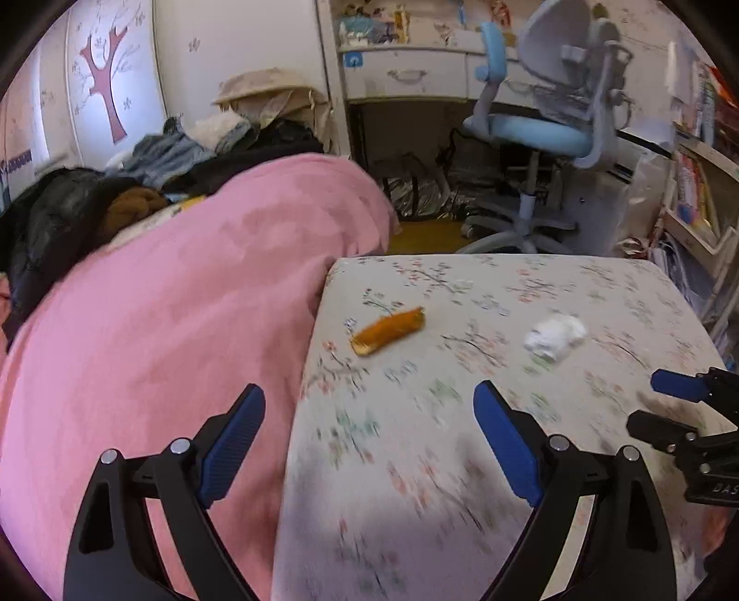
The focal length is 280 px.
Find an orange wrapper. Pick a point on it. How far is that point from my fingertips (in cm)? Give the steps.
Where the fingertips would meet: pixel (368, 384), depth ~ 13.1 cm
Orange wrapper: pixel (387, 330), depth ~ 21.6 cm
Forward = object depth - fingertip depth = 21.6 - 13.1 = 8.5 cm
Right of the fingertips ~ 1.4 cm
Down from the fingertips ~ -1.9 cm
Distance = sqrt(forward**2 + right**2 + down**2) = sqrt(8.5**2 + 1.4**2 + (-1.9)**2) = 8.8 cm
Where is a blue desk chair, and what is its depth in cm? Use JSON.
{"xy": [545, 134], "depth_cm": 49.7}
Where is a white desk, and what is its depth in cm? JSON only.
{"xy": [415, 74], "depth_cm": 68.5}
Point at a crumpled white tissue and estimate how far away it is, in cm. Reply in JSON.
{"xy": [555, 334], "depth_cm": 20.3}
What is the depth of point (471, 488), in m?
0.135
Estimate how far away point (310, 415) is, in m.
0.177
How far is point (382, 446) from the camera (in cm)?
16.0
